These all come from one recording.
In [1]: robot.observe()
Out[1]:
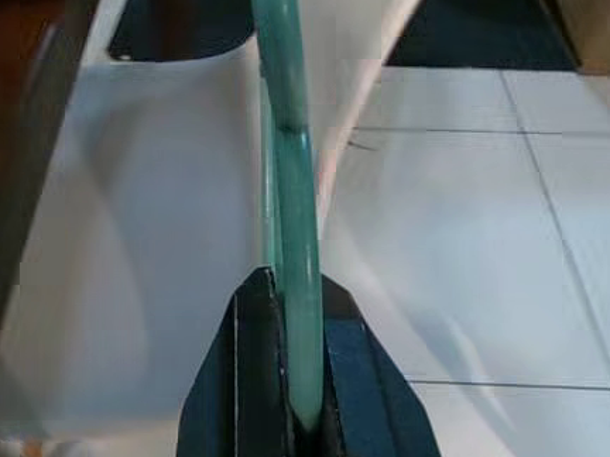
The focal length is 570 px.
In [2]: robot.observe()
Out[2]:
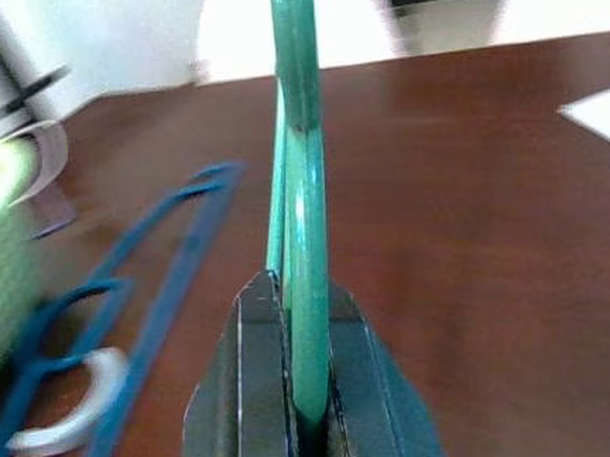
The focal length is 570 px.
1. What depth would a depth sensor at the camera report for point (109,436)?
Somewhere near 23.3 centimeters.
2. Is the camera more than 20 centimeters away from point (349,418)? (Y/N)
N.
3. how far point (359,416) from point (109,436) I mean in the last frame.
The distance is about 19.8 centimeters.
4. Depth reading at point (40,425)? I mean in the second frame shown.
Around 25.3 centimeters.
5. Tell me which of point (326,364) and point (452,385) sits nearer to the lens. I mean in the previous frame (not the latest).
Point (326,364) is the nearer one.
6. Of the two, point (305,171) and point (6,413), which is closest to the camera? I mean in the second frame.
Closer: point (305,171)
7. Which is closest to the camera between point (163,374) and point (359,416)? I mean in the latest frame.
Point (359,416) is in front.
